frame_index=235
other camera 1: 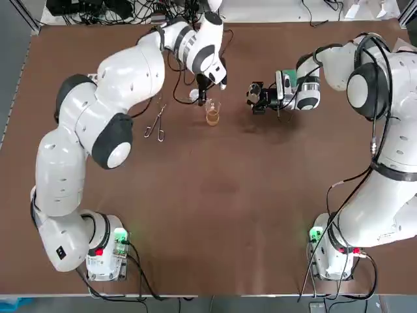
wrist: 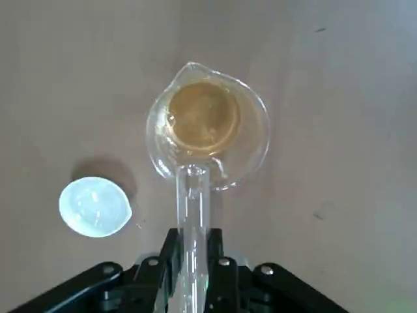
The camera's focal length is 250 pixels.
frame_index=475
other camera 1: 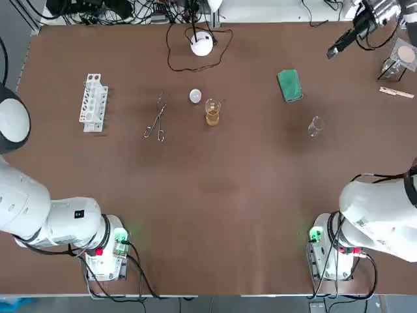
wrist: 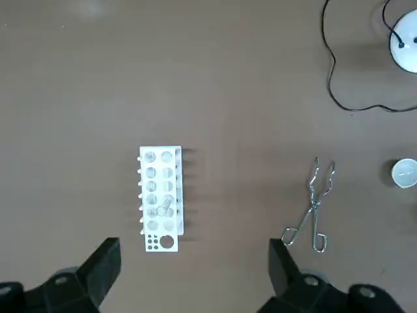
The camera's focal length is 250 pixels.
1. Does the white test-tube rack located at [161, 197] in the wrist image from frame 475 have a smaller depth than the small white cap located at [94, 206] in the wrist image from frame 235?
nope
